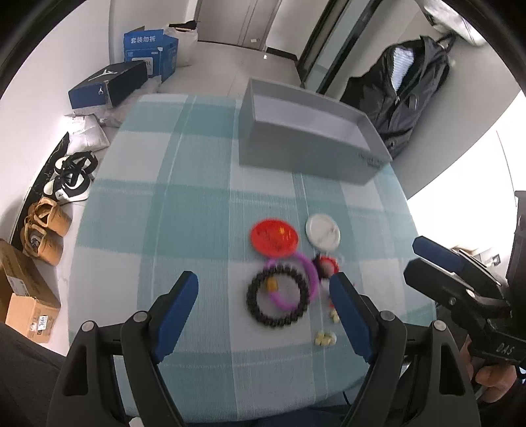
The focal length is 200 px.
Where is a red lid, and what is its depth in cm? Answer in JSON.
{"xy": [274, 237], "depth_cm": 18.1}
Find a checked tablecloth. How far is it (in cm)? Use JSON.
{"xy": [138, 230], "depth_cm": 15.2}
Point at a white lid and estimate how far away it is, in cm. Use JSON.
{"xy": [323, 232], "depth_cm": 20.6}
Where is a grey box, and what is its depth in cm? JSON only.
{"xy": [306, 145], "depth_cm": 19.0}
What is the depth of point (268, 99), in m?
0.23
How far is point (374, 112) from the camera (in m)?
0.40
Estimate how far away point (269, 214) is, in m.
0.20
